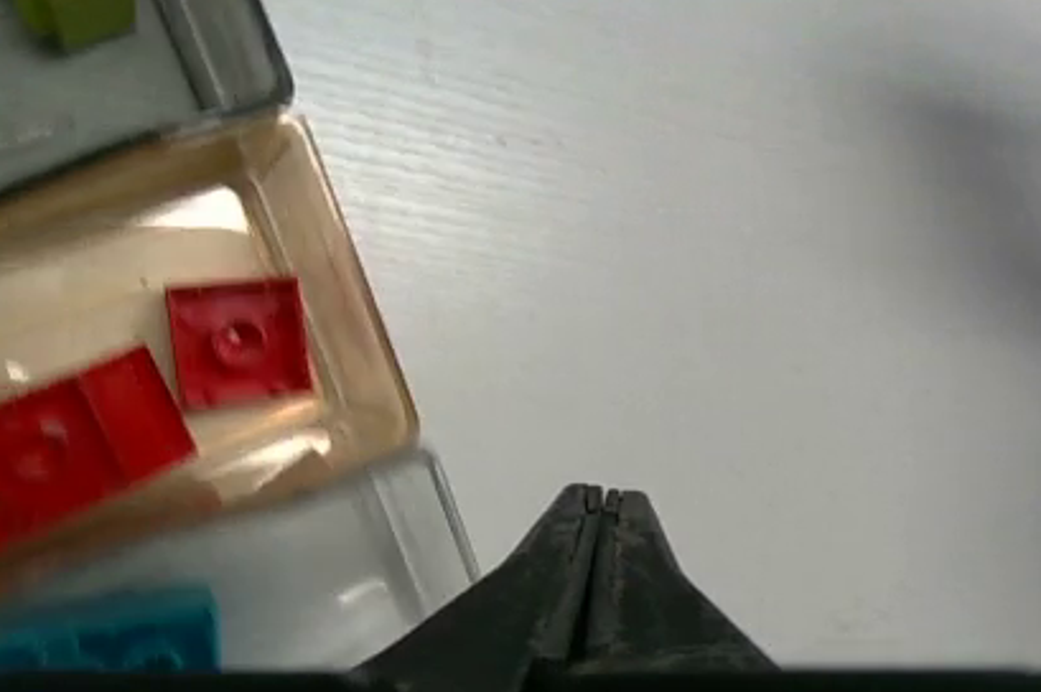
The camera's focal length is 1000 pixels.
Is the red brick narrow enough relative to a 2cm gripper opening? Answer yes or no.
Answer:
no
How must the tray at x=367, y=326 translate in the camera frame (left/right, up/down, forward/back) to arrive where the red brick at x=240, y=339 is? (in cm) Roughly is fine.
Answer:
4cm to the left, 0cm down, 3cm forward
